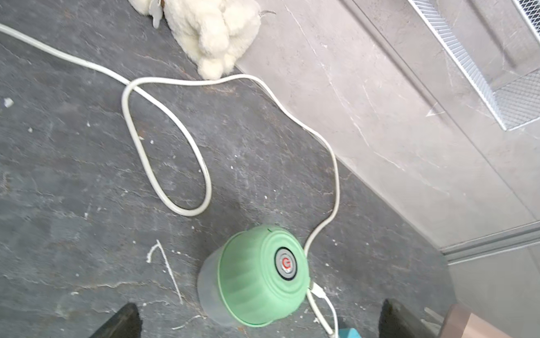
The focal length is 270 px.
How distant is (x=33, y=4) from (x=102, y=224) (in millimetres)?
285

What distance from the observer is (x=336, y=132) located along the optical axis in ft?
2.179

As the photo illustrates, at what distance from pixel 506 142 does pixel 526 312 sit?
40.0 centimetres

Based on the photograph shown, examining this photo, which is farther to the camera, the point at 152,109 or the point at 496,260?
the point at 496,260

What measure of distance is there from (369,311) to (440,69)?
444 millimetres

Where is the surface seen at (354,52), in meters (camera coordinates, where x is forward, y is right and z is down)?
(0.541, 0.164, -0.214)

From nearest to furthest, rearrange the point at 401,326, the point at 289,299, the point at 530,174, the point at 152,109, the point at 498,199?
the point at 401,326, the point at 289,299, the point at 152,109, the point at 530,174, the point at 498,199

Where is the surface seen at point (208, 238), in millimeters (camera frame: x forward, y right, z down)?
(352, -80, 83)

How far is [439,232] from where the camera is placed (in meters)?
0.825

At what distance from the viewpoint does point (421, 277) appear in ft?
2.208

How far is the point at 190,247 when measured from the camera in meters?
0.330

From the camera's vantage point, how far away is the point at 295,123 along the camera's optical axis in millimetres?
614

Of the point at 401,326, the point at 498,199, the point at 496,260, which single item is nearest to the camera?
the point at 401,326

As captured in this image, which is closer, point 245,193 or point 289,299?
point 289,299

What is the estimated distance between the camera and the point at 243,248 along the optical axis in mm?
264

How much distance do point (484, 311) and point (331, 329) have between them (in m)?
0.594

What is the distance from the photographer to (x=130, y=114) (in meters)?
0.341

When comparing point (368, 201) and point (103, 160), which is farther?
point (368, 201)

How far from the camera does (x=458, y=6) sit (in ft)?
1.530

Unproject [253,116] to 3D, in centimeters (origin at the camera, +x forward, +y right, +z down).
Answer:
(52.3, -3.3, -9.4)

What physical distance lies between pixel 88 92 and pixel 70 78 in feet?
0.079

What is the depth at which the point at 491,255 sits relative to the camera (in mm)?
808

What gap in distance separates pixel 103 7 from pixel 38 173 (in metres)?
0.273
